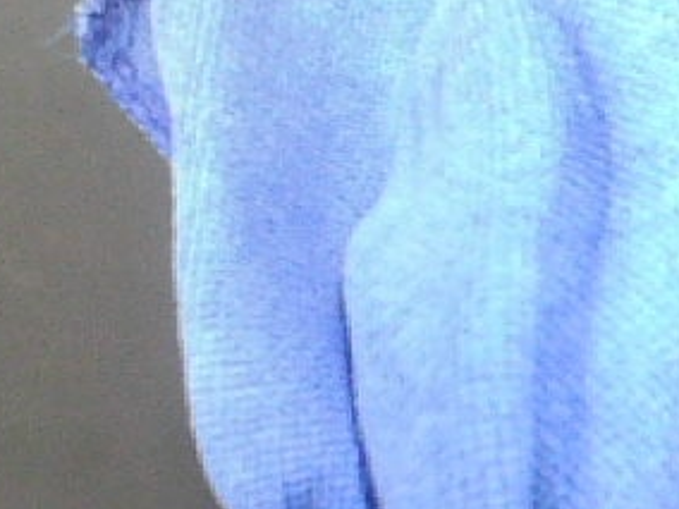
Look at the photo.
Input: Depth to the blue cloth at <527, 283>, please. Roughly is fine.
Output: approximately 10 cm
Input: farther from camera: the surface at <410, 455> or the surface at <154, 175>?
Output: the surface at <154, 175>
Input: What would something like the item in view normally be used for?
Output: Wiping or drying things
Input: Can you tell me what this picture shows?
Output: It is a close-up of a light blue, woven-looking cloth with soft folds, against a plain grey-brown background.
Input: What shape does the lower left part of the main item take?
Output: It hangs down in a long, rounded fold.
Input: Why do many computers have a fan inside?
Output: The fan moves air over the hot parts to keep them from overheating.
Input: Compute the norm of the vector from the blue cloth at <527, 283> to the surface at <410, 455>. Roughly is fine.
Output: approximately 2 cm
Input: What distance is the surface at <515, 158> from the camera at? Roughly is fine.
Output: approximately 10 cm
